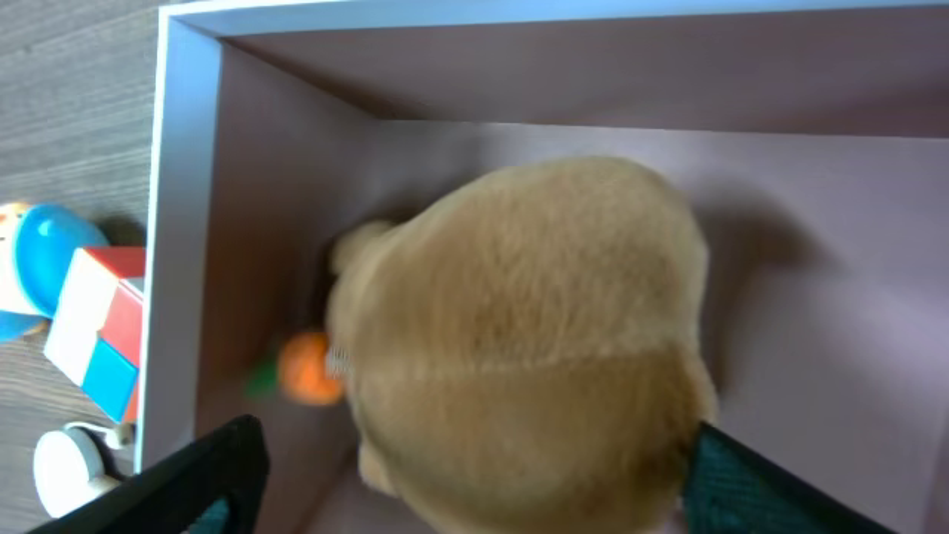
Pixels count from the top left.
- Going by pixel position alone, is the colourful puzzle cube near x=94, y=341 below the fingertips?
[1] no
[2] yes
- 1
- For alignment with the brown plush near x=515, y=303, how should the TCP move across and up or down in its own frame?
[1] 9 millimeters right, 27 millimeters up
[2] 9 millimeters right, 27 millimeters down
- 1
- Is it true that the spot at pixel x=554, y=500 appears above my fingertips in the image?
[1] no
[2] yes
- 1
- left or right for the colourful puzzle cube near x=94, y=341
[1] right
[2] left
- 2
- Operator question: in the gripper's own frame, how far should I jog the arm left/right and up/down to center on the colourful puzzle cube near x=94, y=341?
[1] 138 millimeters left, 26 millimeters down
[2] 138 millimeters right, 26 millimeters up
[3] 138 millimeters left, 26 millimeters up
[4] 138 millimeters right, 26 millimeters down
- 1
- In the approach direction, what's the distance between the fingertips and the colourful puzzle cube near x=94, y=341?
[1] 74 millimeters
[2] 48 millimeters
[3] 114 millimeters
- 1
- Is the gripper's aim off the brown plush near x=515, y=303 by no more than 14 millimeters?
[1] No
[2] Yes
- 1
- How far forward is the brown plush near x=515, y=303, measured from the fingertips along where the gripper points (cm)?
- 0.7 centimeters.
